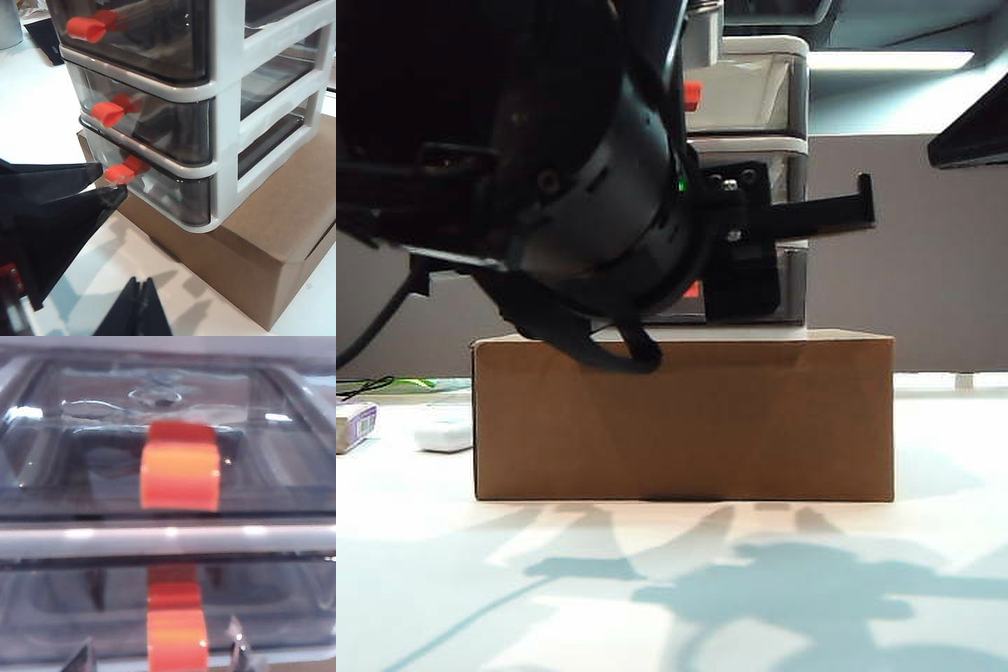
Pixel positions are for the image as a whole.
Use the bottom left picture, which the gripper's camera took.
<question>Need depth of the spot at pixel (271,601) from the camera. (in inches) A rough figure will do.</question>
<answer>About 5 in from the camera.</answer>
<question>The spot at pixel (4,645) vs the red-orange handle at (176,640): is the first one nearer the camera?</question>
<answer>No.</answer>
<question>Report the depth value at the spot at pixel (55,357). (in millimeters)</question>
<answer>About 91 mm.</answer>
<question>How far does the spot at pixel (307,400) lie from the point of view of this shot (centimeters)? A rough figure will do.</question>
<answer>Roughly 10 cm.</answer>
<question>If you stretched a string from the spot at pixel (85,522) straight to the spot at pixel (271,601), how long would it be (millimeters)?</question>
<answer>I get 67 mm.</answer>
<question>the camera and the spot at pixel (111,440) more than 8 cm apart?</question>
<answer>Yes.</answer>
